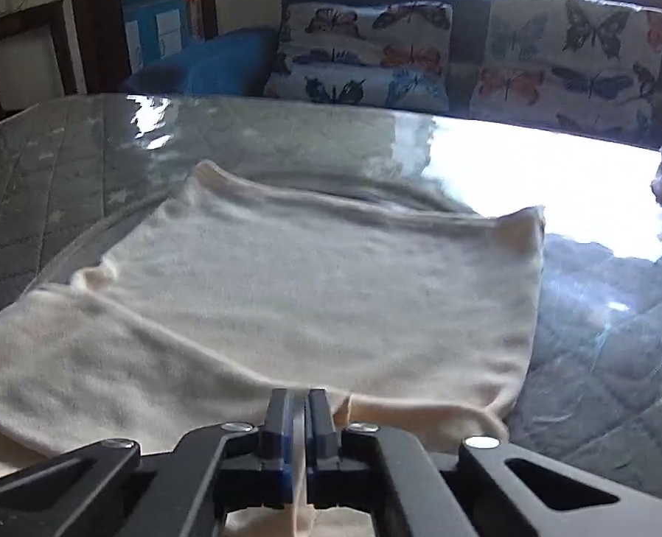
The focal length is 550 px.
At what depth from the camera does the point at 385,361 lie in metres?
0.276

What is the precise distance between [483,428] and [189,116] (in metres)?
0.553

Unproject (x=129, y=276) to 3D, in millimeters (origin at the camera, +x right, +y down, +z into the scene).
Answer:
(-134, 5, 348)

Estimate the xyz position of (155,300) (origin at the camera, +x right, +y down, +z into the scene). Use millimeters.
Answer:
(-107, 20, 323)

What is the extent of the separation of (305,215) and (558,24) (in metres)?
1.546

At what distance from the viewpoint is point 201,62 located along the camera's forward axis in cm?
153.9

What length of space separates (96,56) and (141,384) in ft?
9.227

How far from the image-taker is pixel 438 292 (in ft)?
1.057

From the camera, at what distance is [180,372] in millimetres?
254

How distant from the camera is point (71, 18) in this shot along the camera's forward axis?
7.848 ft

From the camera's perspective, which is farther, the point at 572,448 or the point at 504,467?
the point at 572,448

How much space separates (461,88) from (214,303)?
64.50 inches

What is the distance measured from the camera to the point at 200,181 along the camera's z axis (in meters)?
0.441

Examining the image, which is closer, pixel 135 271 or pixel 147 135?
pixel 135 271

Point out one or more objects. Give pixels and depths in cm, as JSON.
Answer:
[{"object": "cream garment", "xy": [295, 291], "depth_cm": 32.9}]

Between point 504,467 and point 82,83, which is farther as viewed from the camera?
point 82,83

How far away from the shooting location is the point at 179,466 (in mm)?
82

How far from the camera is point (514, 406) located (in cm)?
24.4
